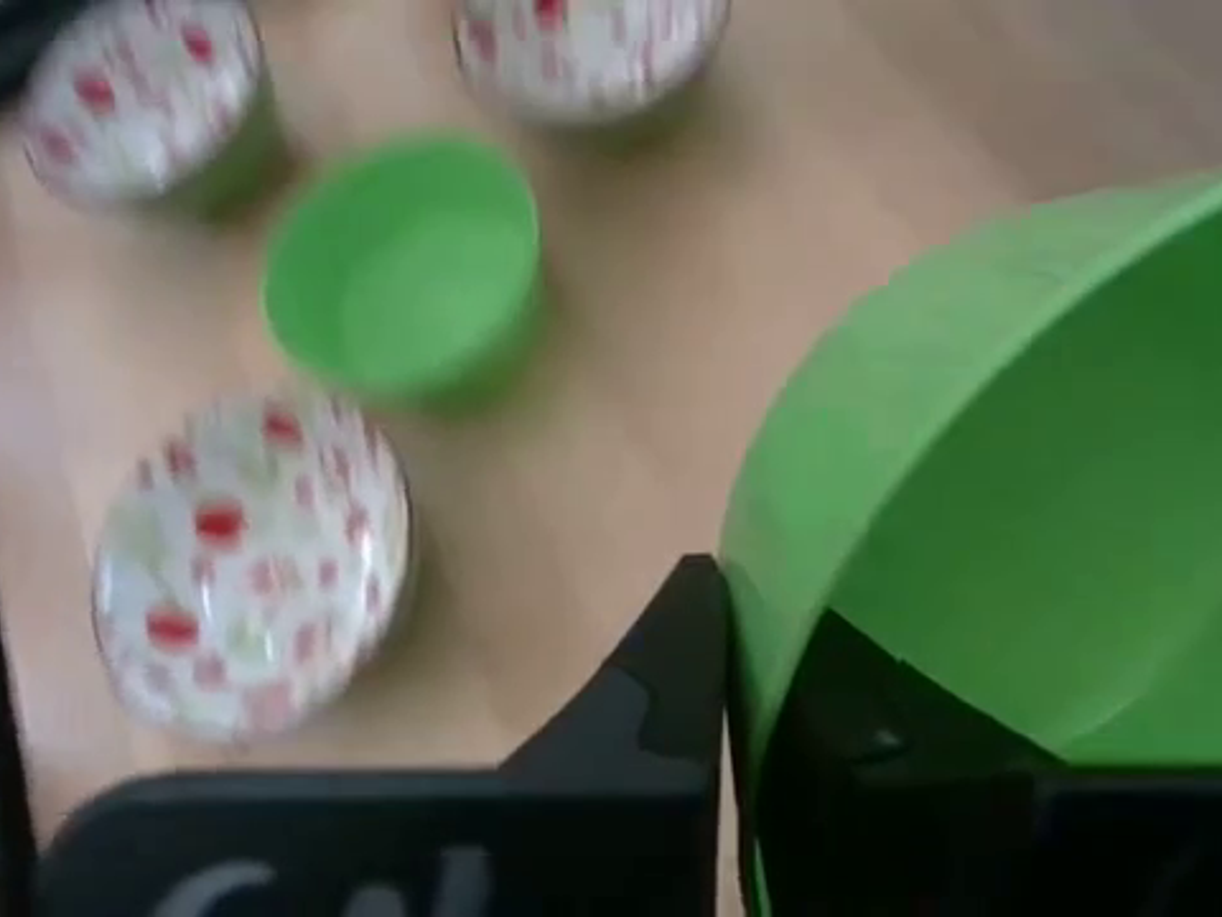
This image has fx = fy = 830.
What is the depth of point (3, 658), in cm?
36.1
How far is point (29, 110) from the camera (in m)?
0.393
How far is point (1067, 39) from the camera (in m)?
0.364
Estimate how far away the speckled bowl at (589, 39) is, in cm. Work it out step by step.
True span ≈ 10.6 cm
Edges: (459, 63), (703, 63)
Apparent span = 703 − 459 = 244 px
Distance from the camera = focal length × true span ÷ apparent span = 830 × 10.6 ÷ 244 = 36.1 cm
